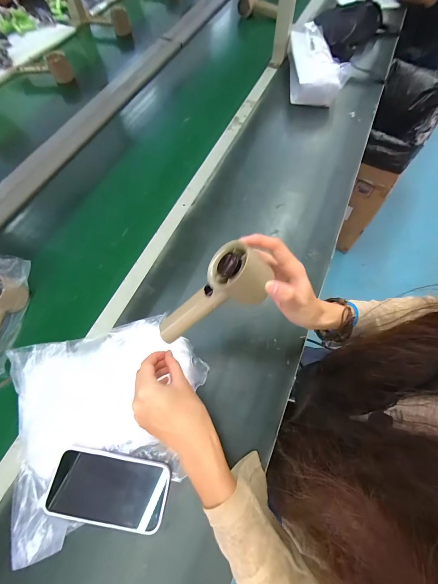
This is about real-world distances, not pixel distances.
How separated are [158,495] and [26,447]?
19.1 centimetres

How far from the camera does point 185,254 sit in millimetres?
496

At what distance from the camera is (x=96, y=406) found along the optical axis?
38.5 centimetres

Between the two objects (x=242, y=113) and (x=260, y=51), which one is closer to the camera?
(x=242, y=113)

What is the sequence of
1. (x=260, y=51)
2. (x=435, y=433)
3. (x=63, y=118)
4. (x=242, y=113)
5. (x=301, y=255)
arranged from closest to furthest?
(x=435, y=433) < (x=301, y=255) < (x=242, y=113) < (x=63, y=118) < (x=260, y=51)

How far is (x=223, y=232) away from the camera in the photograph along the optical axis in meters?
0.524

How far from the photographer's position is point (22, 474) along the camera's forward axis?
13.73 inches

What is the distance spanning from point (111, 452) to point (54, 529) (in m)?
0.096

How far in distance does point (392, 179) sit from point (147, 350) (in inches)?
41.57

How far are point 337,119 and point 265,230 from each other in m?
0.432

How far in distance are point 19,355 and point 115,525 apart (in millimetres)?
260

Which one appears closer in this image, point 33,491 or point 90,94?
point 33,491

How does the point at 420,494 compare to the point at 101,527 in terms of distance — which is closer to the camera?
the point at 420,494

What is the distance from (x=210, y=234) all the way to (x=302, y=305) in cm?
27.7

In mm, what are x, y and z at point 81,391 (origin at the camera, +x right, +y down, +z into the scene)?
(-204, 148, 390)

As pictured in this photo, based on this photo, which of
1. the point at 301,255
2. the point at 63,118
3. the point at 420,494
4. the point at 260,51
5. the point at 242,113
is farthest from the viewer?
the point at 260,51

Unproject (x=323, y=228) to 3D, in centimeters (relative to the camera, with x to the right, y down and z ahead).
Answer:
(21.5, -13.1, 54.3)

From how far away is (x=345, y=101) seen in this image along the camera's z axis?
2.316 feet

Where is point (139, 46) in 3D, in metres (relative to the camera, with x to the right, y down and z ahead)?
(-0.401, -1.234, 1.325)

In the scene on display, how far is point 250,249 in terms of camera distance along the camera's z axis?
0.948 ft

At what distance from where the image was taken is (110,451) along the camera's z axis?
0.364 metres

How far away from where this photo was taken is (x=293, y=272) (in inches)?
11.99

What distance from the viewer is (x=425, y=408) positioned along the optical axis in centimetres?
21.5
